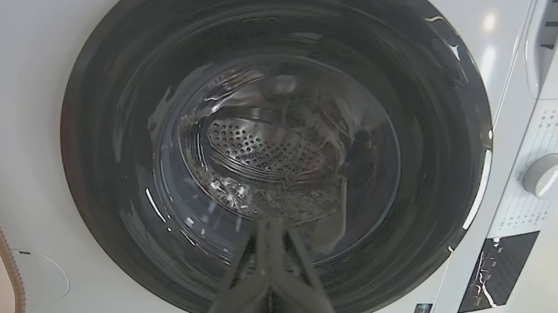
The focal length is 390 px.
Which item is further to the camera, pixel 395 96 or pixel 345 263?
pixel 345 263

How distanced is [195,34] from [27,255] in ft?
1.594

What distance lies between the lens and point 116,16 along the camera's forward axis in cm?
43.0

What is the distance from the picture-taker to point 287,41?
1.465 feet

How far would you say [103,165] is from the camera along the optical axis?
50.4 centimetres

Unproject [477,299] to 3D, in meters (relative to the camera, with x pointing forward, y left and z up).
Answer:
(0.664, -0.355, -0.253)

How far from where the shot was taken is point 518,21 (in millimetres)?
459

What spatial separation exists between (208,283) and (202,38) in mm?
356

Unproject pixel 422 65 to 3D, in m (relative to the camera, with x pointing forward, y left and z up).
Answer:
(0.437, -0.158, 0.100)

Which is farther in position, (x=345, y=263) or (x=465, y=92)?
(x=345, y=263)

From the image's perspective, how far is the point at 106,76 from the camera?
0.455 metres

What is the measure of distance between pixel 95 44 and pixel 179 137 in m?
0.154

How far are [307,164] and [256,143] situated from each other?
0.258 feet

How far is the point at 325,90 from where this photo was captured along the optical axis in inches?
19.11

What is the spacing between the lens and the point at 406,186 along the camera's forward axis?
510 mm

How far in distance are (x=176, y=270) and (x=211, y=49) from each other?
33.1 centimetres

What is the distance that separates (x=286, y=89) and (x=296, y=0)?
0.115m

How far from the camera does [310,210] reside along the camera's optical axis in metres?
0.580

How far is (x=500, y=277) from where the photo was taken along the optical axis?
2.115 feet

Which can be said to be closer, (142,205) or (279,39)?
(279,39)

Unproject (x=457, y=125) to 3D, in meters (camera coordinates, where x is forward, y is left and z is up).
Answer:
(0.473, -0.215, 0.037)
